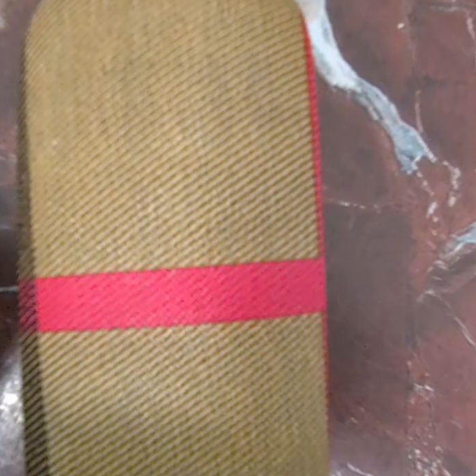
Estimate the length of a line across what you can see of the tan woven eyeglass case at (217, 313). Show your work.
Physical span ~ 5.6 cm
Edge pixels: (23, 317), (324, 311)
Span in pixels = sqrt((324 - 23)**2 + (317 - 311)**2) = 301 px
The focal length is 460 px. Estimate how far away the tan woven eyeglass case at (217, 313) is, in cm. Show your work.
Depth = focal length * physical span / span in pixels = 460 * 5.6 / 301 = 8.6 cm
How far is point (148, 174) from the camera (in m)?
0.081
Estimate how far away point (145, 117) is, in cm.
8.1
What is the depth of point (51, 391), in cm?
8.4
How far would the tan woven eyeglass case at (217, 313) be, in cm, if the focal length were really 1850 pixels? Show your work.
Depth = focal length * physical span / span in pixels = 1850 * 5.6 / 301 = 34.4 cm
